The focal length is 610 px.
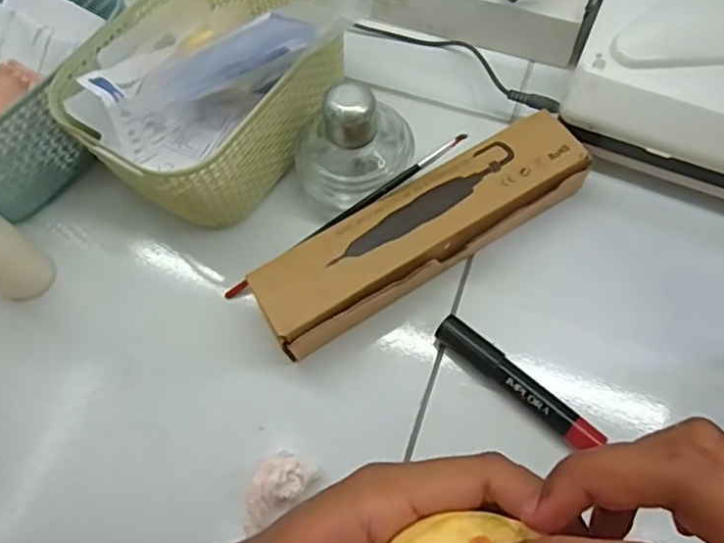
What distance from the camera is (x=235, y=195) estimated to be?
1.217 ft

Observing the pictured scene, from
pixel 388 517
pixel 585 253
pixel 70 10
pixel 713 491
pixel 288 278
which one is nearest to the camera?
pixel 713 491

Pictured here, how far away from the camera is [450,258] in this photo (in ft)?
1.176

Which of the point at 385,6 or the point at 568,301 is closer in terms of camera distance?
the point at 568,301

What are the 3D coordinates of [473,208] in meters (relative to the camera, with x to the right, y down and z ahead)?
(0.067, -0.038, 0.349)

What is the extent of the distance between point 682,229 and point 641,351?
0.089 metres

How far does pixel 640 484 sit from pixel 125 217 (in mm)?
350

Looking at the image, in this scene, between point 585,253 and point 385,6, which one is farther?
point 385,6

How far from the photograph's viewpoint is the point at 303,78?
0.358 meters

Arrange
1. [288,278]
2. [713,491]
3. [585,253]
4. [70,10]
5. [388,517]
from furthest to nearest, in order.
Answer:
[70,10] → [585,253] → [288,278] → [388,517] → [713,491]

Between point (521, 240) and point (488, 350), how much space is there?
0.274ft

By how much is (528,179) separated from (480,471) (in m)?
0.197

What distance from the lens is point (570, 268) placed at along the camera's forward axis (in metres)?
0.380

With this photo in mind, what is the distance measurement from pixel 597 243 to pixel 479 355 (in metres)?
0.117

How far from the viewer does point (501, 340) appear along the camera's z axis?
0.365 metres

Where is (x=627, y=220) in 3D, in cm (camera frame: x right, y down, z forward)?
(17.8, -3.5, 38.7)

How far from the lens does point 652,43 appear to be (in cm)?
34.7

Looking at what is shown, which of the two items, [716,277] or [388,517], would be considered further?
[716,277]

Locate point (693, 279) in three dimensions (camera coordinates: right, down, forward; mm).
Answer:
(211, 5, 367)

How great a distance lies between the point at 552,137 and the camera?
1.187ft

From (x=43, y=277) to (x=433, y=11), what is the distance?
1.038 ft

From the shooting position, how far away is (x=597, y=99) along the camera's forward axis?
348 mm

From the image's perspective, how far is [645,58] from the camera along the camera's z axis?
0.344 meters
